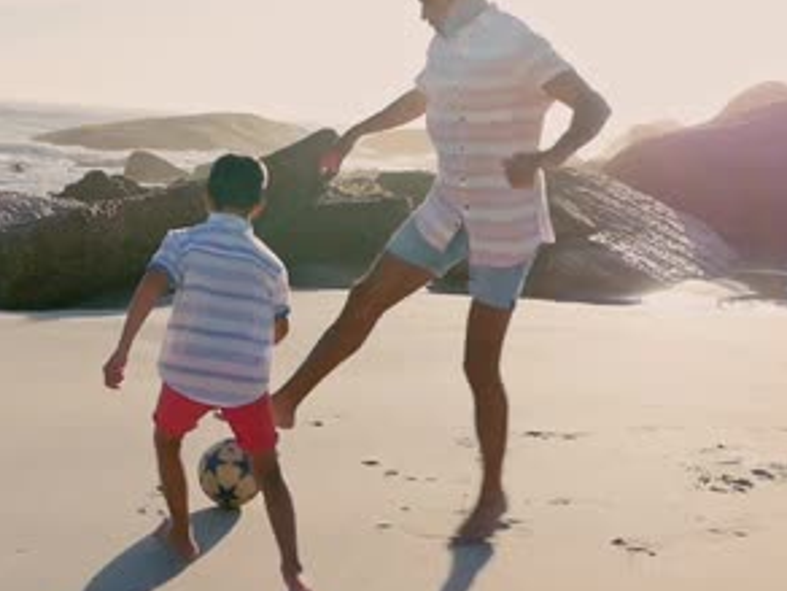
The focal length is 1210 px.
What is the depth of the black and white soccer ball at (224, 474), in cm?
357.6
